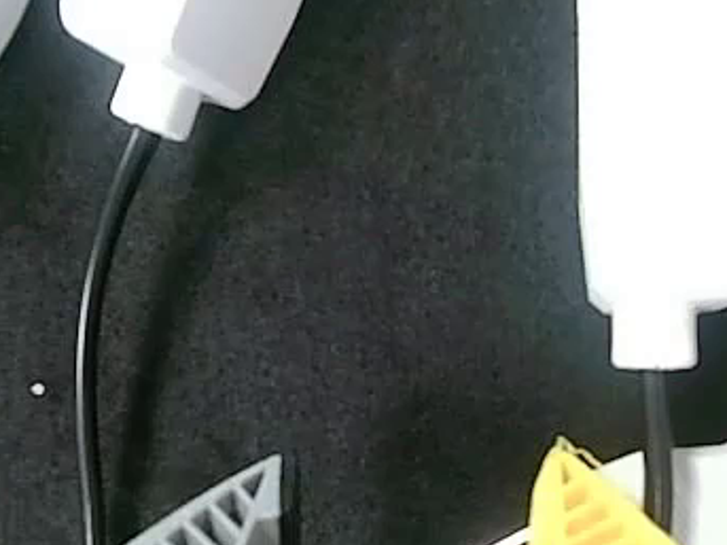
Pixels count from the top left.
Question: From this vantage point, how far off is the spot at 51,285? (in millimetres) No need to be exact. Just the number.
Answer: 154

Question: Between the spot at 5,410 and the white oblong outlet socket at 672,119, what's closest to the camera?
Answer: white oblong outlet socket at 672,119

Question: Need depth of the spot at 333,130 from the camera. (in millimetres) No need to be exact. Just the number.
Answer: 146

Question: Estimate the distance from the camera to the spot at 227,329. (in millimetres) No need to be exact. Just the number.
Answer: 147

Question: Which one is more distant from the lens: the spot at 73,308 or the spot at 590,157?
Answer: spot at 73,308

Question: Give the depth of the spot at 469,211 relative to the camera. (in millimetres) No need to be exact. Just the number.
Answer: 141

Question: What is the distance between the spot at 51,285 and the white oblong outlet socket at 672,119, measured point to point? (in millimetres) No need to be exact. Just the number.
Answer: 97

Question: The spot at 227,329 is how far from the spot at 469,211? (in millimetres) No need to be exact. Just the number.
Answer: 41

